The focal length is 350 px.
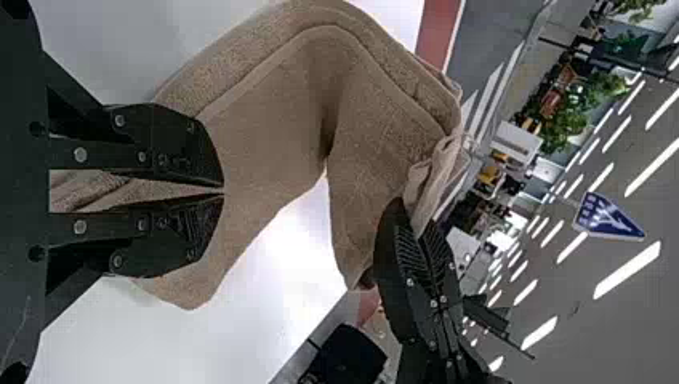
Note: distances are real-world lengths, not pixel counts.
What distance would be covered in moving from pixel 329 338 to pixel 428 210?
4966mm

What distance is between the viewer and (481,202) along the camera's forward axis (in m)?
9.54

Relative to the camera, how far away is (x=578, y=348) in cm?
450.9

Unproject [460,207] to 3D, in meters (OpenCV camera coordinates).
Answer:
(3.244, 0.447, 9.319)

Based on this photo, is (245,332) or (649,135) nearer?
(245,332)

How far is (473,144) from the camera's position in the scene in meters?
6.34

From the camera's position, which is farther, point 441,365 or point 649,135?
point 649,135

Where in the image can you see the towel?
[273,136]

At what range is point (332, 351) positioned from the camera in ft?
15.14

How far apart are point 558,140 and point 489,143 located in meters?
3.54

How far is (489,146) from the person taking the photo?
7.86 meters

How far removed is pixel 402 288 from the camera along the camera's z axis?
220mm

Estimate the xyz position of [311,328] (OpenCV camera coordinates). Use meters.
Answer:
(-0.062, 0.306, 0.764)

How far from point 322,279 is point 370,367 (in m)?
4.44

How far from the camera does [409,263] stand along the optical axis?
0.744 ft

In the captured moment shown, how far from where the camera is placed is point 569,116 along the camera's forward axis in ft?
33.39

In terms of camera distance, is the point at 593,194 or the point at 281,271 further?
the point at 593,194

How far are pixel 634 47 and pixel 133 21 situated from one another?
7.10 meters
